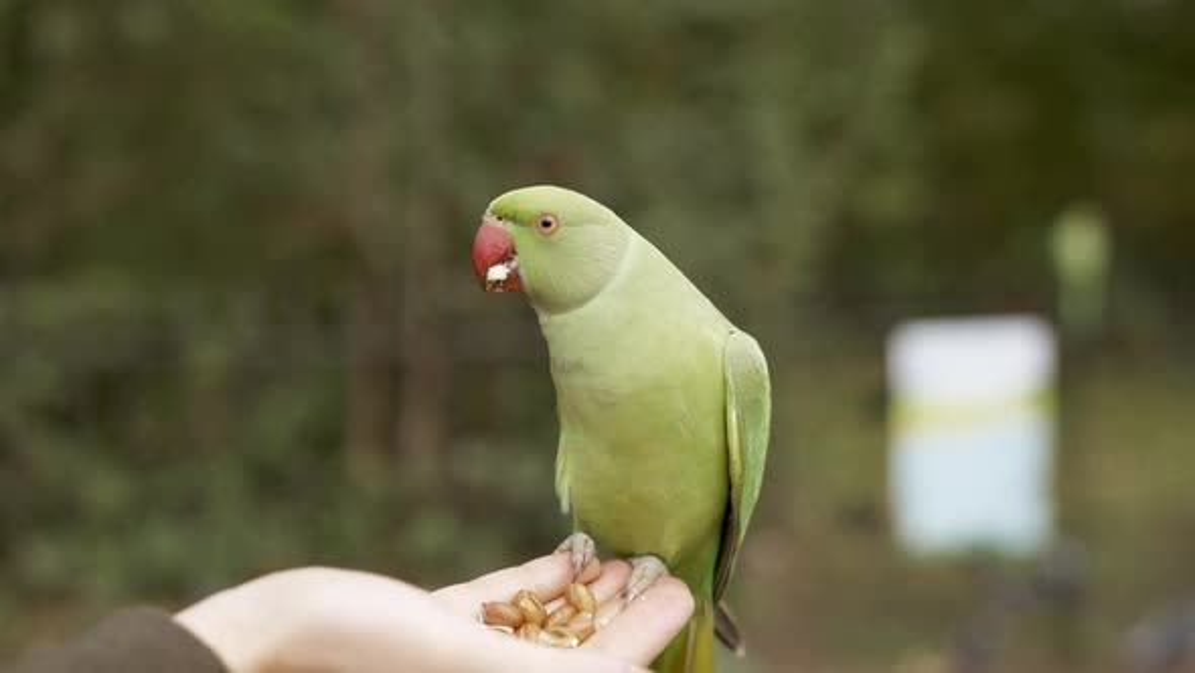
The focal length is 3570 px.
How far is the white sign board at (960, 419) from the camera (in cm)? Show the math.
Endpoints: (969, 317), (969, 549)
Real size ~ 17.8 cm
Size in the image = 549 - 317 = 232 px
Depth = focal length * real size / size in the image = 3570 * 17.8 / 232 = 273.9 cm
